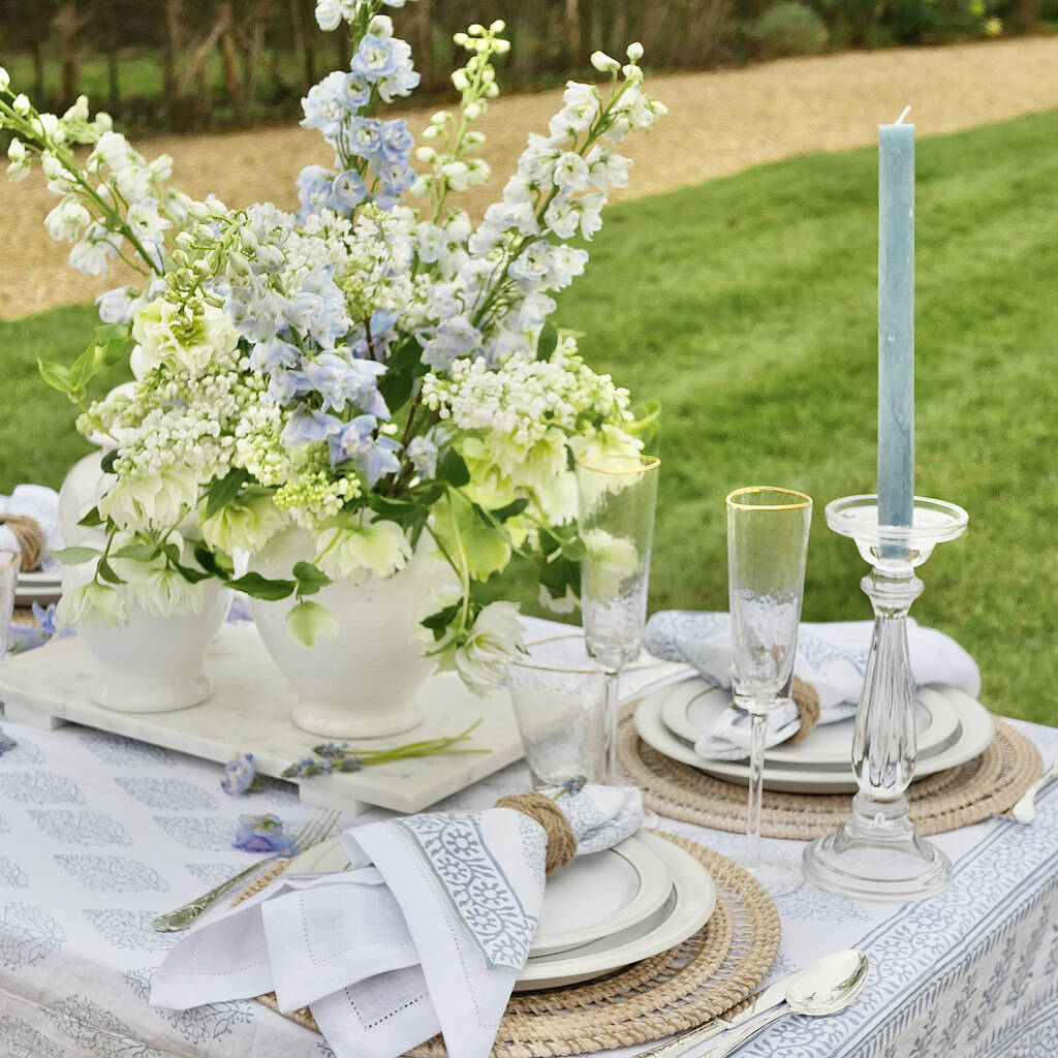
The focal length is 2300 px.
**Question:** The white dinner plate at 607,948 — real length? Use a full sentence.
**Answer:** Tip to tip, the white dinner plate at 607,948 measures about 28 centimeters.

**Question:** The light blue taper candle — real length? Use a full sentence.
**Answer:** Tip to tip, the light blue taper candle measures about 27 centimeters.

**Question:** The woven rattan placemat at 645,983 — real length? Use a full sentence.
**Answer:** Tip to tip, the woven rattan placemat at 645,983 measures about 32 centimeters.

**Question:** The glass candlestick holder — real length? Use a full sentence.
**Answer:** Tip to tip, the glass candlestick holder measures about 28 centimeters.

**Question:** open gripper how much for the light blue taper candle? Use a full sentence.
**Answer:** The breadth of the light blue taper candle is about 2 centimeters.

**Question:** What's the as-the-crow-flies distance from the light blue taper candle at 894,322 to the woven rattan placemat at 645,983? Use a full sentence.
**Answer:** The Euclidean distance from the light blue taper candle at 894,322 to the woven rattan placemat at 645,983 measures 46 centimeters.

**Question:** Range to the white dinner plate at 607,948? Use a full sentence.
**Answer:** The white dinner plate at 607,948 appears at a camera distance of 148 centimeters.

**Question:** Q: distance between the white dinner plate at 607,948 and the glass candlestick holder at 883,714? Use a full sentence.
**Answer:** A string stretched from the white dinner plate at 607,948 to the glass candlestick holder at 883,714 would measure 27 centimeters.

